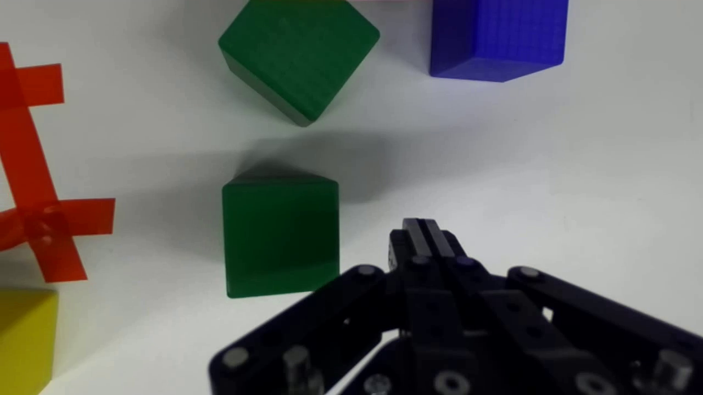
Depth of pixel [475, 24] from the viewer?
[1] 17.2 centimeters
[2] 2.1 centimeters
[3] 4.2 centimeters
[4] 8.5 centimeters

[1]

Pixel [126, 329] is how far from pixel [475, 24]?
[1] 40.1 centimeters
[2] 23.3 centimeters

[2]

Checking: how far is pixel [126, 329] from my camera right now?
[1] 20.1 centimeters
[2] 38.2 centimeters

[1]

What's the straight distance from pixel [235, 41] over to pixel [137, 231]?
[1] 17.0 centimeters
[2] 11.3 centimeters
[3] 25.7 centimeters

[2]

